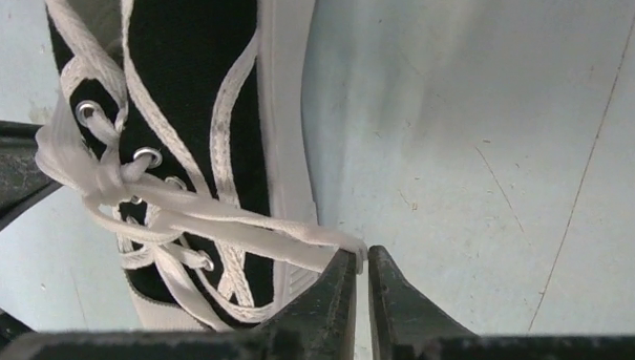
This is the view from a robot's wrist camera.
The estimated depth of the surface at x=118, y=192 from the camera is 15.0 centimeters.
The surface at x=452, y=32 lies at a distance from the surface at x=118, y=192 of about 12.2 centimeters.
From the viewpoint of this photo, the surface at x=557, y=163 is 14.3 centimeters away.
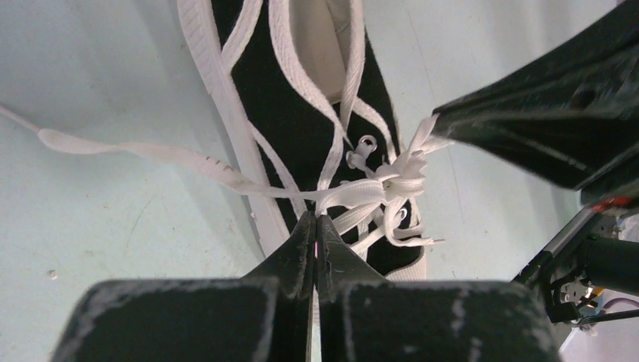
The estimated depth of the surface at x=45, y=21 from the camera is 14.1 centimeters.
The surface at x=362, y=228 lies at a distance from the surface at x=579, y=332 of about 45.6 centimeters.
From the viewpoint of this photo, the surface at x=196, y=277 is 18.3 centimeters away.
